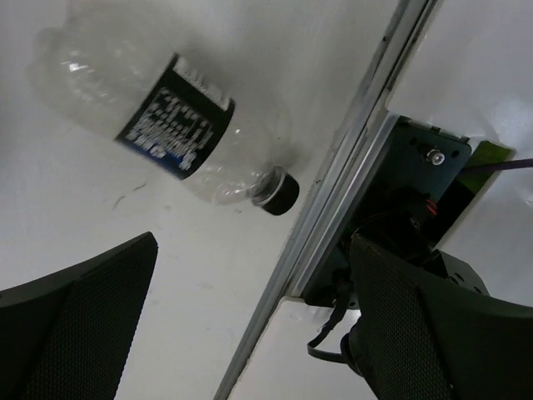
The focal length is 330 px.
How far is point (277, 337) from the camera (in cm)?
36.6
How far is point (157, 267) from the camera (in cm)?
28.8
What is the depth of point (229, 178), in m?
0.18
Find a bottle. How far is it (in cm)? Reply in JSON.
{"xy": [106, 70], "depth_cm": 16.1}
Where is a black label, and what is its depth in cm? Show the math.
Pixel: (181, 120)
Endpoints: (153, 160), (207, 82)
Size in pixels = sqrt((207 - 153)^2 + (160 - 82)^2) = 95 px
Real size ≈ 5.0 cm
Distance from the camera = focal length * real size / size in pixels = 330 * 5.0 / 95 = 17.4 cm
